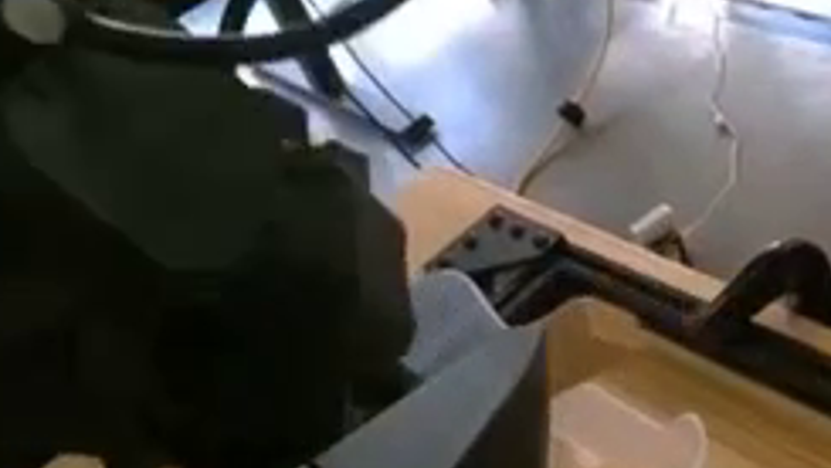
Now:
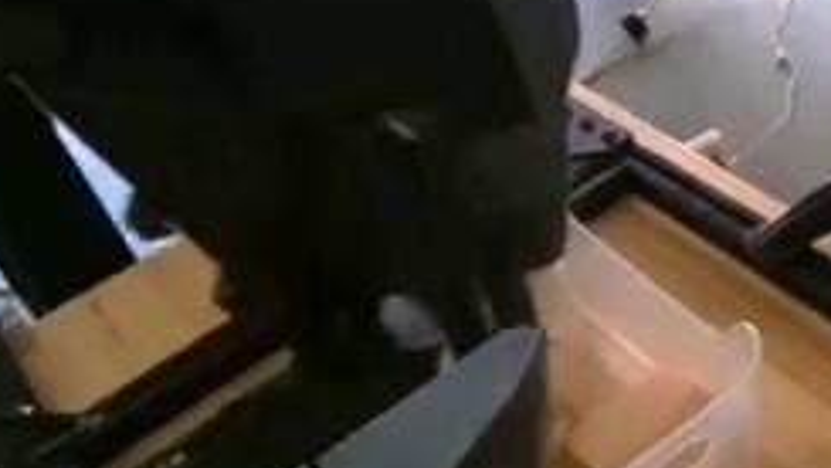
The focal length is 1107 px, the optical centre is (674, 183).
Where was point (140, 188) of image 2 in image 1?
moved
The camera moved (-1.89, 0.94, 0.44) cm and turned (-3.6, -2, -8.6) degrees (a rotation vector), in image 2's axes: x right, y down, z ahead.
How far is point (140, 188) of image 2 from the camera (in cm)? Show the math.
In image 1: it moved, so can't triangulate
Estimated depth ≈ 28.4 cm
